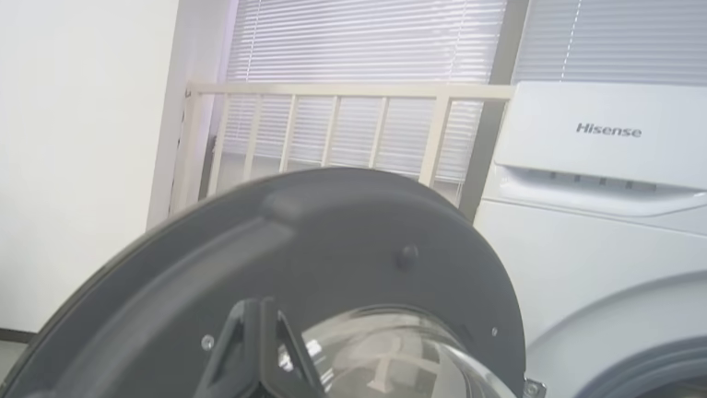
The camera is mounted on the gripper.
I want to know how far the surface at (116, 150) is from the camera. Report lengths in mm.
1234 mm
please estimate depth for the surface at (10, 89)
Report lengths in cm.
112.0 cm
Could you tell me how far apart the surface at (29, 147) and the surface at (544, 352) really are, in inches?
52.7 in
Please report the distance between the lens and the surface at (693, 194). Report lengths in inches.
16.2 in
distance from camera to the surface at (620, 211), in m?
0.432 m
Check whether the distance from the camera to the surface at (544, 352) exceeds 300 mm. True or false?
true
